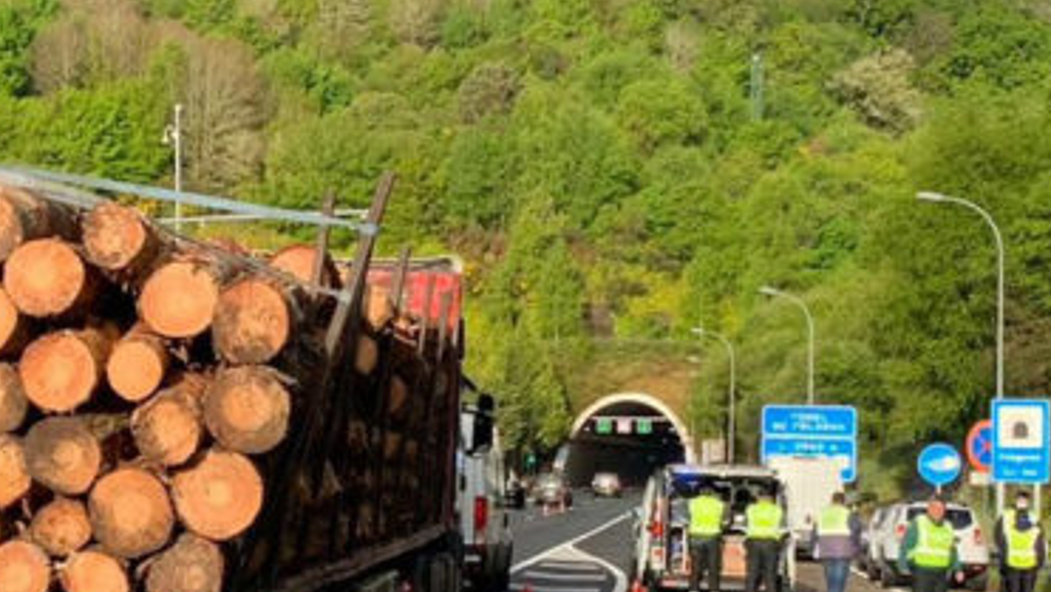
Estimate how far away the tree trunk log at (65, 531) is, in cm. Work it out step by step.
Endpoints: (28, 530), (93, 530)
True span ≈ 28.3 cm
Span in the image = 93 - 28 = 65 px
Focal length ≈ 2330 px
Depth = focal length * true span / span in the image = 2330 * 28.3 / 65 = 1014.4 cm
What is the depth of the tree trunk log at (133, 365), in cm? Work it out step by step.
Endpoints: (139, 326), (139, 403)
True span ≈ 34.3 cm
Span in the image = 403 - 326 = 77 px
Depth = focal length * true span / span in the image = 2330 * 34.3 / 77 = 1037.9 cm
